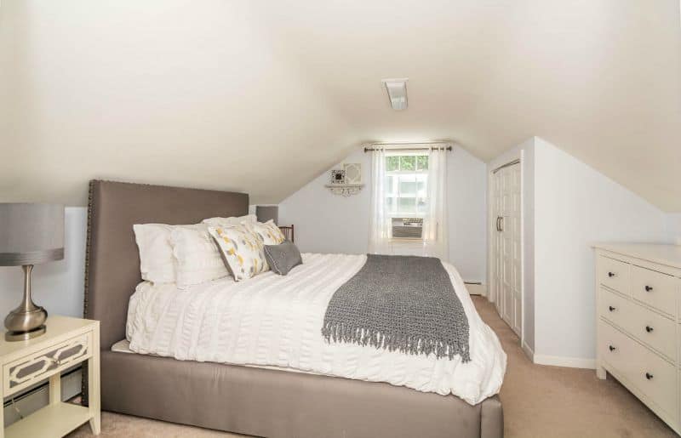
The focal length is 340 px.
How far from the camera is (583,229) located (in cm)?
268

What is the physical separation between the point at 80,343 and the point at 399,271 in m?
2.07

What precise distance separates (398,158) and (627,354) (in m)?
3.49

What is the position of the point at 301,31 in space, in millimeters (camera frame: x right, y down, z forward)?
(-208, -1010, 1815)

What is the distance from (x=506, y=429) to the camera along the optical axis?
1.91 metres

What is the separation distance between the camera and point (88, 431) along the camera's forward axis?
1.83 metres

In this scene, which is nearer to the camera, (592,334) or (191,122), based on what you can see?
(191,122)

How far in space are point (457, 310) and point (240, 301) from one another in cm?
117

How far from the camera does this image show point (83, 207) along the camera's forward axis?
220 centimetres

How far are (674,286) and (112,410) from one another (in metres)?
3.16

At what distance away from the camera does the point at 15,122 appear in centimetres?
138

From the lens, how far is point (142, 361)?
1919mm

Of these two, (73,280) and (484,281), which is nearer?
(73,280)

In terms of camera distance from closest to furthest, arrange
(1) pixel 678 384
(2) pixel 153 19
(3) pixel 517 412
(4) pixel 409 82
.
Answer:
(2) pixel 153 19 → (1) pixel 678 384 → (3) pixel 517 412 → (4) pixel 409 82

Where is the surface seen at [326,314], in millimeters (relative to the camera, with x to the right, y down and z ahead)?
(-73, 496, 1759)

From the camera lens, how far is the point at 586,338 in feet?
8.76

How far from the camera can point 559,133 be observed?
8.14 feet

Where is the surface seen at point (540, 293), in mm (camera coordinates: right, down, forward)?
(1635, 611, 2756)

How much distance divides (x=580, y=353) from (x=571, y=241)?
890mm

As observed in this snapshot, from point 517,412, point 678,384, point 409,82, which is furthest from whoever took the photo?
point 409,82

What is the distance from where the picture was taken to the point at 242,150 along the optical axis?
288 cm

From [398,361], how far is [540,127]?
209 centimetres
